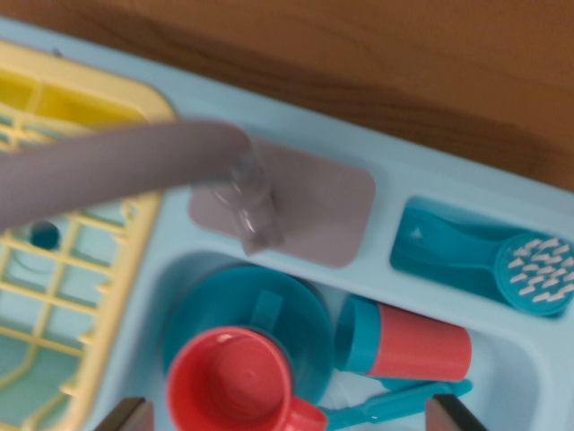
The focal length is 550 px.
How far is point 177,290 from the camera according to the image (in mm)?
311

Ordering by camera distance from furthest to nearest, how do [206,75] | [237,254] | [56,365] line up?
1. [206,75]
2. [56,365]
3. [237,254]

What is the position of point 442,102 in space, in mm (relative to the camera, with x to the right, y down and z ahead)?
(104, -81, 379)

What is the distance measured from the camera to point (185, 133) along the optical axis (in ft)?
0.426

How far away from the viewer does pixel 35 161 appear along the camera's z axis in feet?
0.352

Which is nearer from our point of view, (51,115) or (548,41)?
(51,115)

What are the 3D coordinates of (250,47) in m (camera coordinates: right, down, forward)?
(-0.027, -0.119, 0.377)

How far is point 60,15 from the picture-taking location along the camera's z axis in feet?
1.232

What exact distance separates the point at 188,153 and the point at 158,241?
14.6 cm

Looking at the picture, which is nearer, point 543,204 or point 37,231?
point 543,204

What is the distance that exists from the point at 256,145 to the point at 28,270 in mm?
162

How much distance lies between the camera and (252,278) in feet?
1.021

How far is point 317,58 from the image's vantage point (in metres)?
0.378

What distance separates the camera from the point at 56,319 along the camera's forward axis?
1.051ft

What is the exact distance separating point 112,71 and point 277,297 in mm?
142

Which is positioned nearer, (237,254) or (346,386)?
(237,254)

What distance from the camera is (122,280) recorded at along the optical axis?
0.259 m

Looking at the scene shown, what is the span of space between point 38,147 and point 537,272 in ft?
0.772

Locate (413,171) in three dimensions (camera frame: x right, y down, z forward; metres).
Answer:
(0.061, -0.024, 0.273)

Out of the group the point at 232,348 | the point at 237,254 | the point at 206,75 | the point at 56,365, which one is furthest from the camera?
the point at 206,75

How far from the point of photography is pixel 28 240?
0.322 m

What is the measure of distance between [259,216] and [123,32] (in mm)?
225
